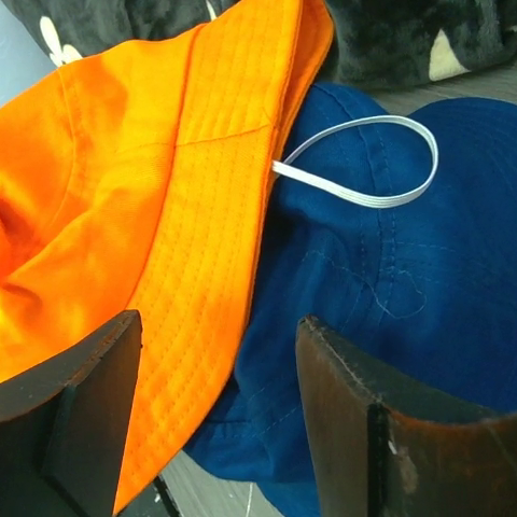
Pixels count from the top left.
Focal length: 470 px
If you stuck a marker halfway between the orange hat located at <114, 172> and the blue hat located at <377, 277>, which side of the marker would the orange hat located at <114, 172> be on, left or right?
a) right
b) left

b

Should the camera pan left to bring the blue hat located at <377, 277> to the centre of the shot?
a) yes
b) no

b

